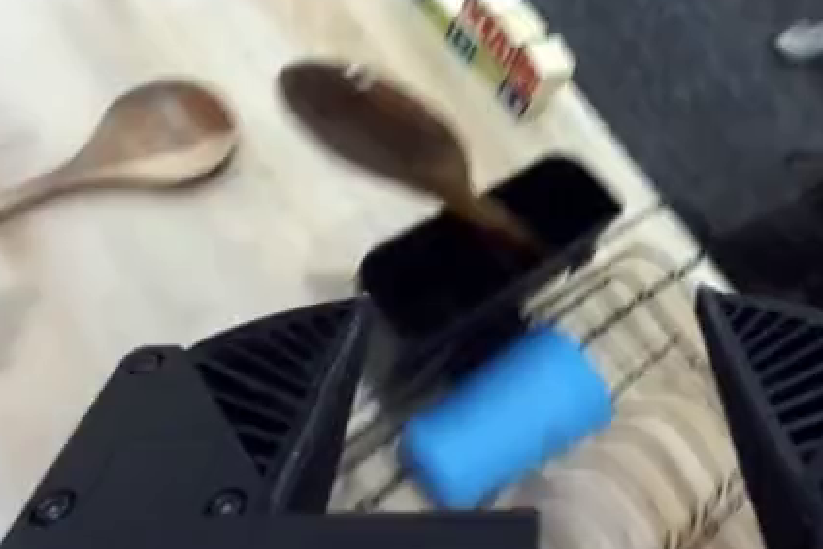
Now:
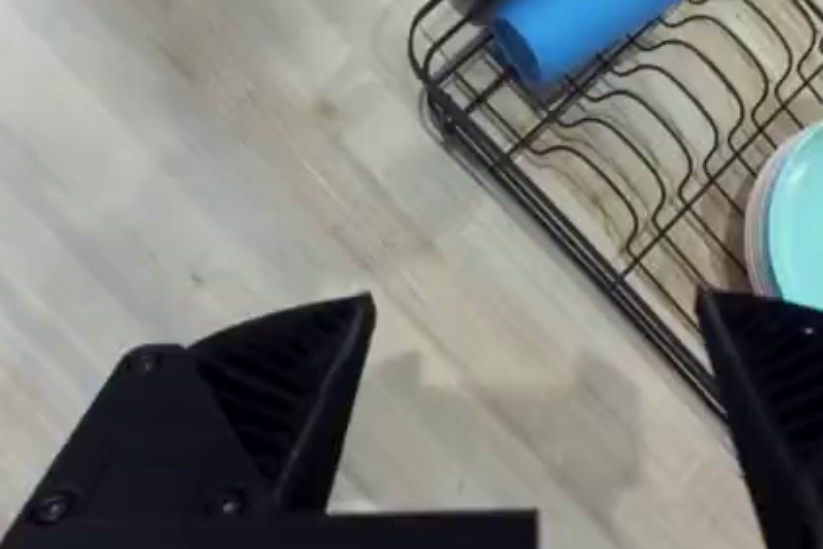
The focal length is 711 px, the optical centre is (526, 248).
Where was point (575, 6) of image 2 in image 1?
[490, 437]
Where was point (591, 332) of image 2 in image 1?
out of view
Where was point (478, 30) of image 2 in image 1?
[381, 419]
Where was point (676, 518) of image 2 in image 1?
out of view
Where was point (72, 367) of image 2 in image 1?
out of view
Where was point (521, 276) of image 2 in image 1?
out of view
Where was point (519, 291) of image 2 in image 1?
out of view
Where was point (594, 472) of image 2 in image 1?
out of view
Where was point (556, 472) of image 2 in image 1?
out of view
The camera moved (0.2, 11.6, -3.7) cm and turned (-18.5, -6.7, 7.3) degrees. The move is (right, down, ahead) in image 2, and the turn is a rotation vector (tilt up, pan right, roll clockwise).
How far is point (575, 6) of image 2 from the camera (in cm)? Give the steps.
Same point in image 1: (490, 437)
Lens distortion: small
Corrected for the turn = (490, 437) rotated by (18.5, 6.7, -7.3) degrees = (583, 201)
Parallax in y = 201 - 6 = 195 px
Pixels from centre = 201 - 248 = -47 px
Depth = (focal length · move down - pixels from centre · move ahead) / parallax = (711 · 11.6 - (-47) · (-3.7)) / 195 = (8247.6 - 173.9) / 195 = 8073.7 / 195 = 41.4 cm
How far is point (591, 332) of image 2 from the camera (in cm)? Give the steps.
Same point in image 1: out of view, so can't triangulate
Depth ≈ 46.9 cm
